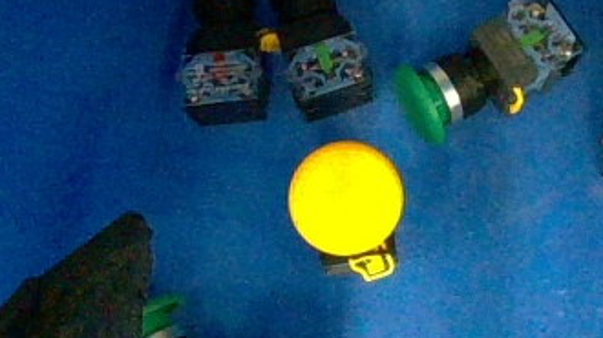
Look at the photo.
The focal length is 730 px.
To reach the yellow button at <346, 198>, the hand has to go left.
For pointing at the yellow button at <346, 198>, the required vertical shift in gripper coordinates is down.
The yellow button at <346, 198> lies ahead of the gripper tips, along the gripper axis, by 4.4 inches.
